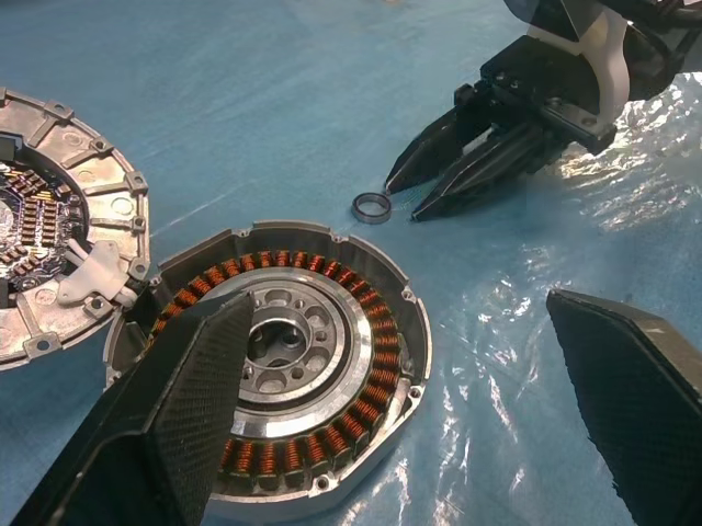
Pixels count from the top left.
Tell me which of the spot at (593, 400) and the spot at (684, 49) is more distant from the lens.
spot at (684, 49)
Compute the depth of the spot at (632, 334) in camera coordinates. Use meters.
0.071
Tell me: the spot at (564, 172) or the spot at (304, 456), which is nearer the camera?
spot at (304, 456)
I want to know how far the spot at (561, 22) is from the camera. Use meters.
0.192
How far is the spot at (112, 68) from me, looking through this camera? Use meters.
0.298
